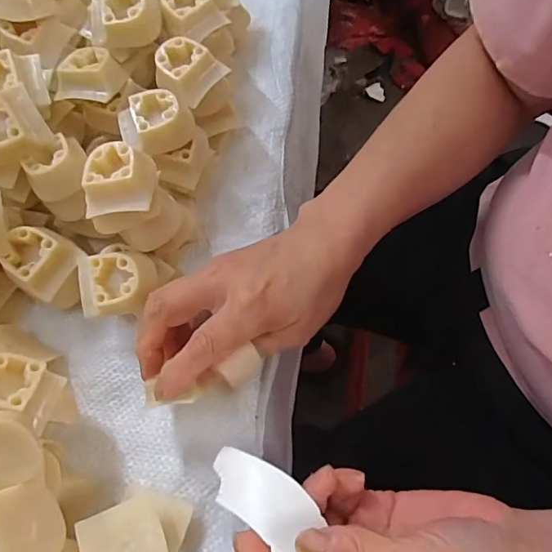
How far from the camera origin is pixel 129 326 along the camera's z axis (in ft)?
1.06

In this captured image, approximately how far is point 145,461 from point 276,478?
0.09m

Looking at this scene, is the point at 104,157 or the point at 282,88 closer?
the point at 104,157

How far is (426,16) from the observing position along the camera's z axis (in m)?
1.27

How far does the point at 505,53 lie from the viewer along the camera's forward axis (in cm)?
28.6

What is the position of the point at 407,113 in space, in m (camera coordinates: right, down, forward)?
(0.089, -0.109, 0.322)

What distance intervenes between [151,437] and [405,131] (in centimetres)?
25.3

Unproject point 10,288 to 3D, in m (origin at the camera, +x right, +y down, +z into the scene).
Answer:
(-0.171, 0.009, 0.315)

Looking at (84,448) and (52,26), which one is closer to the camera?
(84,448)

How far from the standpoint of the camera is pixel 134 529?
0.788ft

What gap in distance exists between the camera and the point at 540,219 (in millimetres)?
292

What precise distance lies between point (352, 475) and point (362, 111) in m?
1.16

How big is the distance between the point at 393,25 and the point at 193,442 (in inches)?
52.06

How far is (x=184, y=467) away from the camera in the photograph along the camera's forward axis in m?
0.28

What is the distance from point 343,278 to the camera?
0.28m

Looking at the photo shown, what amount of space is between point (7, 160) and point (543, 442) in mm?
423

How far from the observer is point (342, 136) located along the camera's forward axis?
1.24m

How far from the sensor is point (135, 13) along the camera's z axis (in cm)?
32.6

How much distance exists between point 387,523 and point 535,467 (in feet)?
0.58

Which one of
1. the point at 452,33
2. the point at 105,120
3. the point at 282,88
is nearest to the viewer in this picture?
the point at 105,120

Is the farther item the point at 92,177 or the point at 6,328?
the point at 6,328

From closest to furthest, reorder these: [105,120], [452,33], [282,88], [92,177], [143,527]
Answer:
[143,527], [92,177], [105,120], [282,88], [452,33]

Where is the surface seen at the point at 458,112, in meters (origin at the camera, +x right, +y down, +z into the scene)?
(0.114, -0.102, 0.297)
